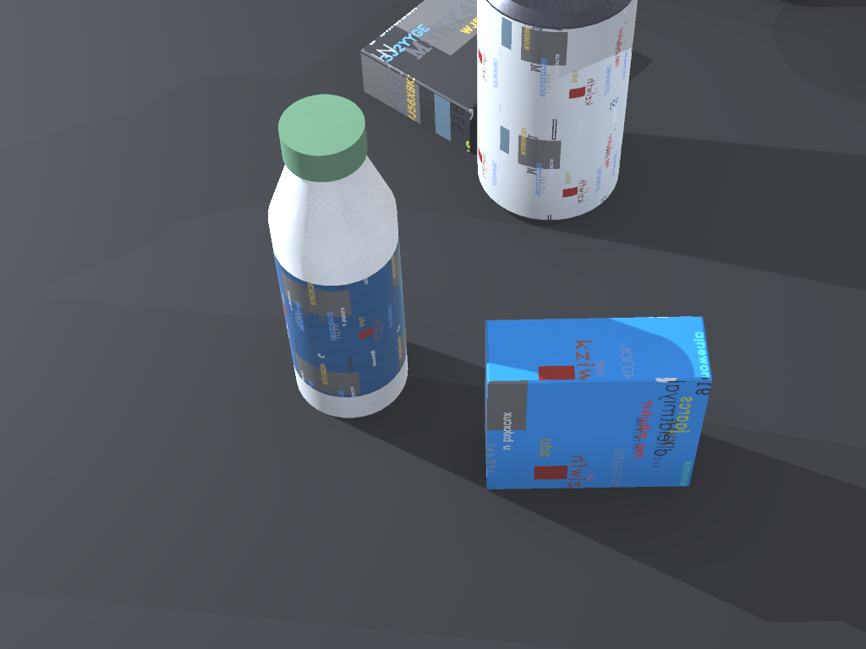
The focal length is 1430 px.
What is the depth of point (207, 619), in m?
0.54
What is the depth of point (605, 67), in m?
0.58
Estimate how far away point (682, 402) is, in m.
0.52
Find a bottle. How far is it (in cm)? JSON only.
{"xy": [337, 261], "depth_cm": 51.4}
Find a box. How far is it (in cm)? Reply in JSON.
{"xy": [594, 401], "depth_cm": 52.1}
